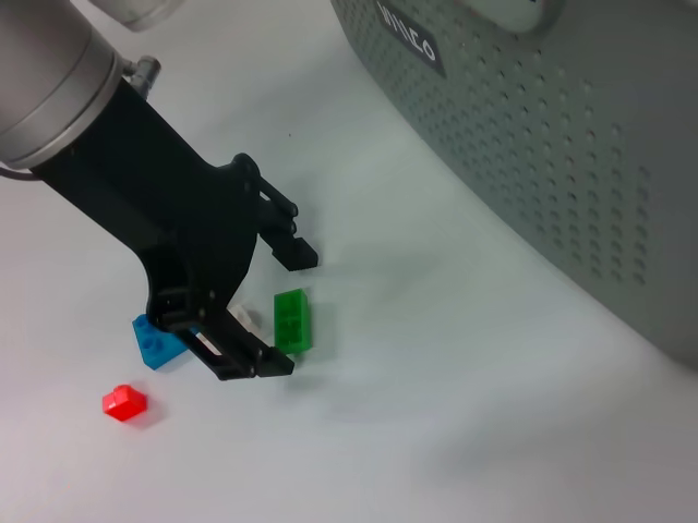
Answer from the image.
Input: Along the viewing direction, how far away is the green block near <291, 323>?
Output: 33.4 cm
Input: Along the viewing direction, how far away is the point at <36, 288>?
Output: 42.7 cm
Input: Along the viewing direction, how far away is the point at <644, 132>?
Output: 17.6 cm
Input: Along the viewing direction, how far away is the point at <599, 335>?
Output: 28.8 cm
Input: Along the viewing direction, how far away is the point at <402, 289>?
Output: 33.3 cm
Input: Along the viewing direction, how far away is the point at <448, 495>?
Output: 27.6 cm
